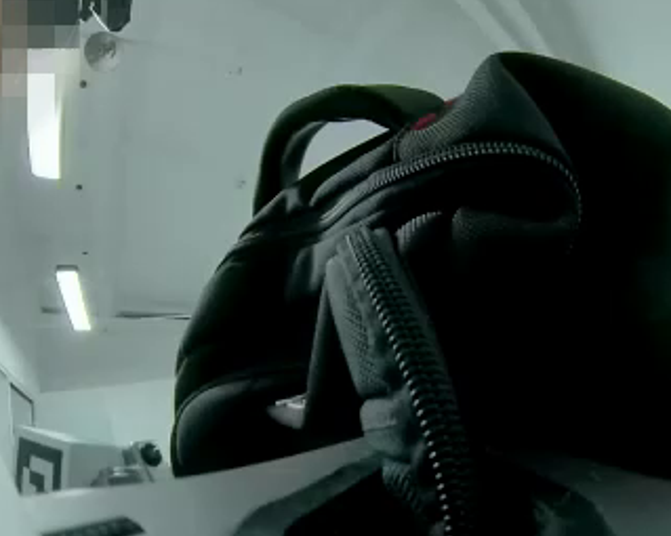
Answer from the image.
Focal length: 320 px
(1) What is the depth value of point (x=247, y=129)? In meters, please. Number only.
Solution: 2.478
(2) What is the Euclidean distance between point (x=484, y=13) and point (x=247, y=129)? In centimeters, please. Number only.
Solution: 185.7
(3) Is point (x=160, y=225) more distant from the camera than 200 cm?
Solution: yes
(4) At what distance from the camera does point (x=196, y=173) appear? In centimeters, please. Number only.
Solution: 274.4
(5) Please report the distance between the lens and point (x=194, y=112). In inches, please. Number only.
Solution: 88.2
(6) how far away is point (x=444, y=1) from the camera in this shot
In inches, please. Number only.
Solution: 68.5
